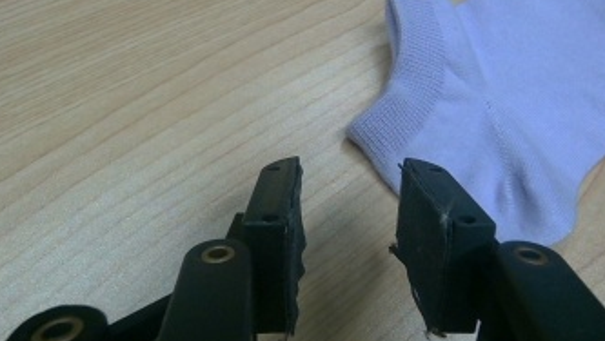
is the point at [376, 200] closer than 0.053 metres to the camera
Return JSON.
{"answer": false}

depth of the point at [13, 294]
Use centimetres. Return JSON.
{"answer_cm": 10.4}

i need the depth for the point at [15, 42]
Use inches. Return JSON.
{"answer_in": 5.5}

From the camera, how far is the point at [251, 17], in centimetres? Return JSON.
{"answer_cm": 15.4}

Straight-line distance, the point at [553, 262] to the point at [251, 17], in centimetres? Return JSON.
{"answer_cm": 13.2}

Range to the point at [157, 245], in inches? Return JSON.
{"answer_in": 4.4}

